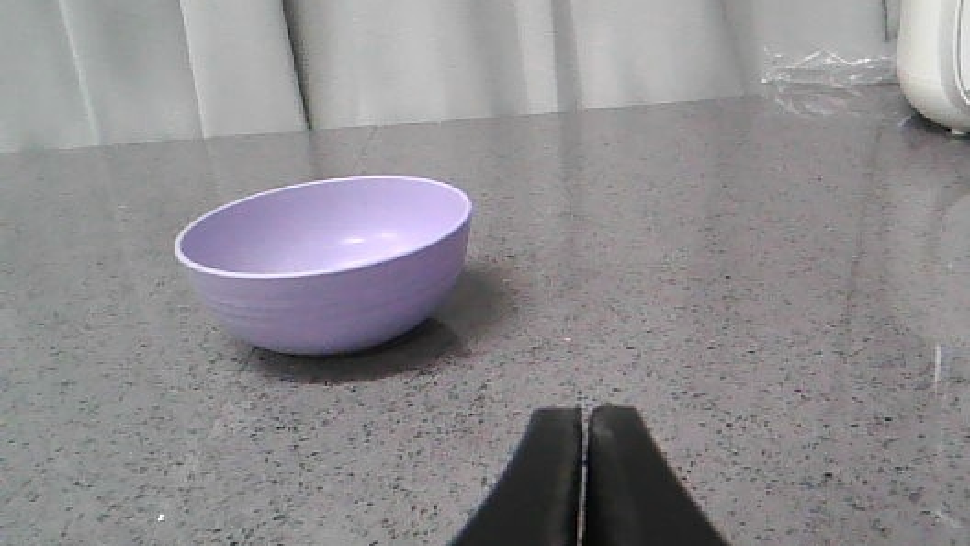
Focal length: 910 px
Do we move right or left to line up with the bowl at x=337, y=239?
Left

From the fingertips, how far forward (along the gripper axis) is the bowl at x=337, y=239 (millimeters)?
~352 millimeters

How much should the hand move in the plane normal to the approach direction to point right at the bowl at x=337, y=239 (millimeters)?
Left: 127 millimeters, then down: 99 millimeters

